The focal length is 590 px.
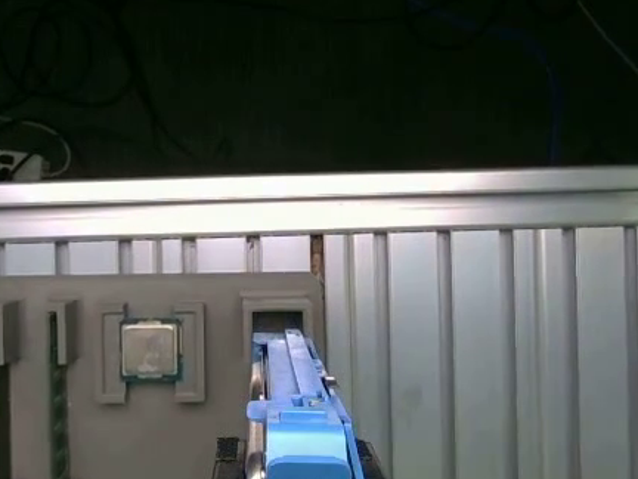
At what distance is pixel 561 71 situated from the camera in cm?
126.7

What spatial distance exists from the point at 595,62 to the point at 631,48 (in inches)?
3.25

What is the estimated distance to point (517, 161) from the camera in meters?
1.26

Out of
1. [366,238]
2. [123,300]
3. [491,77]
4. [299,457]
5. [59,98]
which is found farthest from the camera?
[491,77]

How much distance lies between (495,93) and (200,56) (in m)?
0.62

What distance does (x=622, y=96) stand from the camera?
1284mm

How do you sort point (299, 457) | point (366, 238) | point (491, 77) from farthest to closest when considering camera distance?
point (491, 77)
point (366, 238)
point (299, 457)

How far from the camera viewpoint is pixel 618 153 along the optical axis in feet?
4.22

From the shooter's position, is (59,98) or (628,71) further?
(628,71)

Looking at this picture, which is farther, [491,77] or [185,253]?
[491,77]

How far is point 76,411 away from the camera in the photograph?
34.4 cm

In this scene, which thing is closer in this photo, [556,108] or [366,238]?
[366,238]

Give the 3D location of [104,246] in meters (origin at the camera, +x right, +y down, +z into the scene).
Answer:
(-0.134, 0.004, 0.354)

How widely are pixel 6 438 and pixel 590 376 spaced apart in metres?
0.36

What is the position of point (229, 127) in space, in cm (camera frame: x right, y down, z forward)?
(-18.5, -23.0, 119.2)

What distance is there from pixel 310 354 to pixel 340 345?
163 mm

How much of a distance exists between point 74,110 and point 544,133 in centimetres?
98.0

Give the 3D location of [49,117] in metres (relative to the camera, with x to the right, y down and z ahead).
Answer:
(-0.556, -0.252, 1.155)

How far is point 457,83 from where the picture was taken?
1.24 m

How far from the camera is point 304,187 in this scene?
14.44 inches

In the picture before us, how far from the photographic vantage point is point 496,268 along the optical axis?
1.250 ft

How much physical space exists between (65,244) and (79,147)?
89.8 cm

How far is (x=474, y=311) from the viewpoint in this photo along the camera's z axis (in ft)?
1.25
